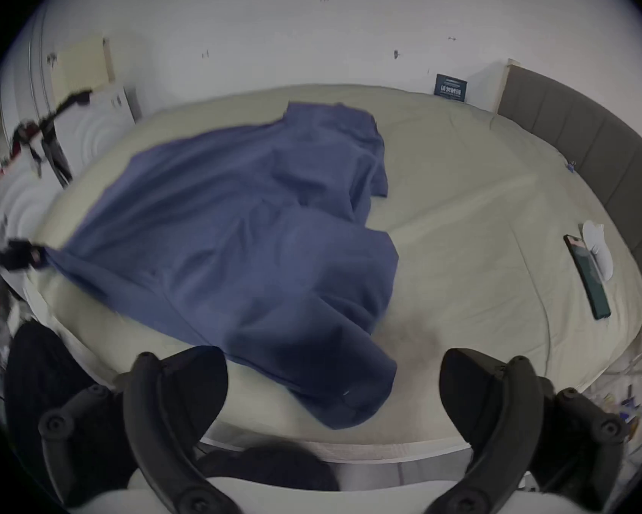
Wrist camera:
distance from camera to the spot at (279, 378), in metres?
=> 0.145 metres, roughly.
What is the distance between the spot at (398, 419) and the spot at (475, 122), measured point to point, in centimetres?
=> Looks like 76.5 centimetres.
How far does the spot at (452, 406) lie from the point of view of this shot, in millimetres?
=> Roughly 77 millimetres from the viewpoint.
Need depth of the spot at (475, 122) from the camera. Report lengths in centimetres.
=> I'd estimate 46.7 centimetres.
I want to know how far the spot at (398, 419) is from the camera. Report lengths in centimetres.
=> Looks like 12.6 centimetres.
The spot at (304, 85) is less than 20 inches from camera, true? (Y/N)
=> N.
